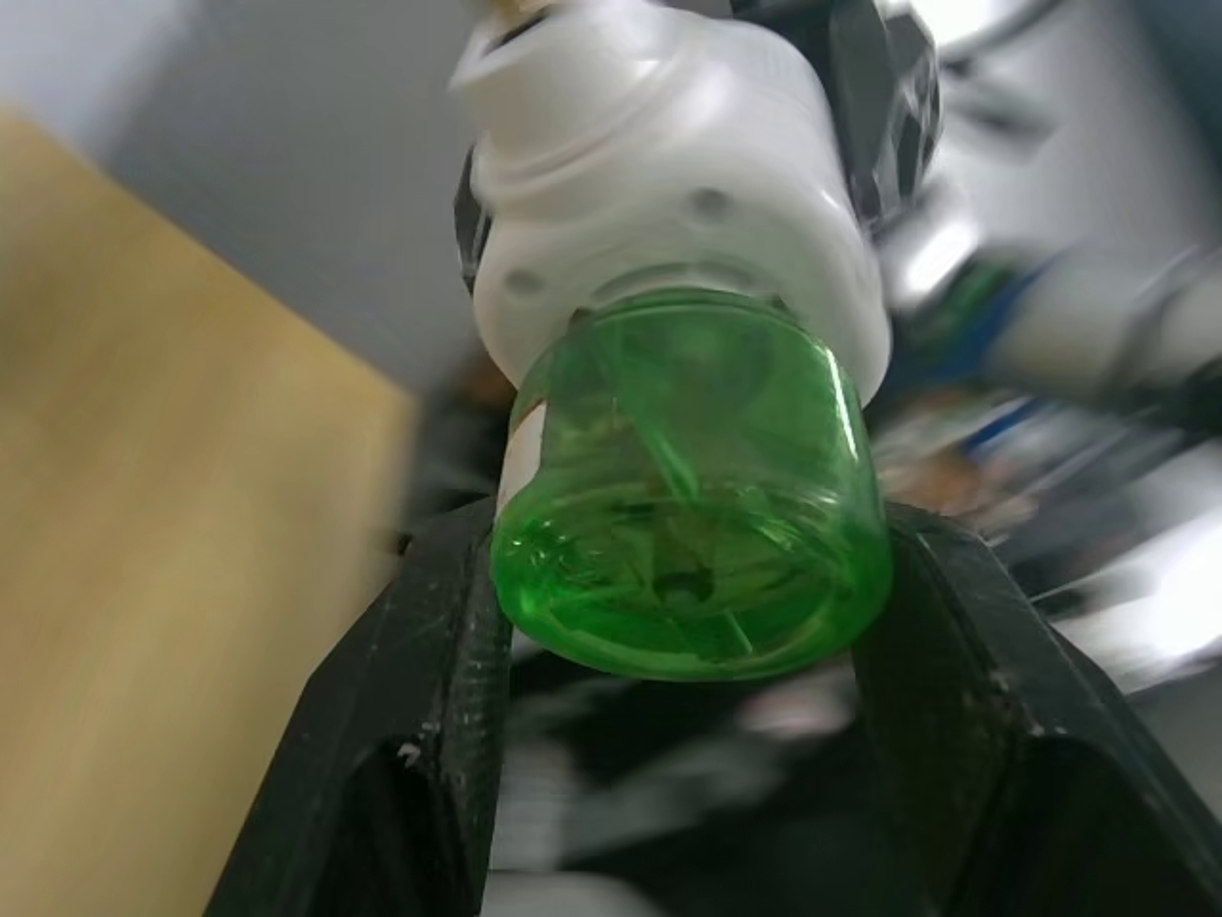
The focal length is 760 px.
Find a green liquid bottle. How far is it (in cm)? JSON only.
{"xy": [690, 533], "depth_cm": 6.8}
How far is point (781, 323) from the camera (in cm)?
7.7
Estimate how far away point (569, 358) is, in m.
0.078
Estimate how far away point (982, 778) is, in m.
0.060
